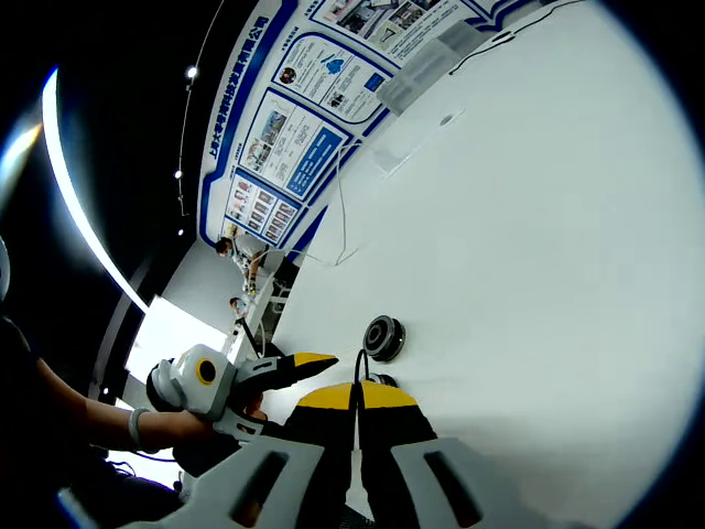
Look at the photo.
Query: How far does the spot at <410, 191> sit from the spot at <383, 299>, in m?
Result: Approximately 0.2 m.
Query: i need the depth for the spot at <383, 299>
Report lengths in m.
Result: That's 0.3 m.
Query: Let me check the distance from the spot at <324, 108> to the spot at <208, 229>. Report lengths in m.
Result: Just about 3.3 m.
Query: The spot at <261, 277> nearer to the lens than the spot at <208, 229>?
Result: Yes.
Query: Compute the depth of the spot at <286, 308> in camera coordinates. Report lengths in m.
Result: Approximately 0.7 m.
Query: Report the depth value at the spot at <410, 191>. Report lengths in m.
Result: About 0.4 m from the camera.
Query: Need depth of the spot at <273, 131> from the camera. Report lengths in m.
Result: That's 2.1 m.
Query: how far apart the spot at <286, 308> and the spot at <273, 131>
Report lengths in m.
Result: That's roughly 2.2 m.
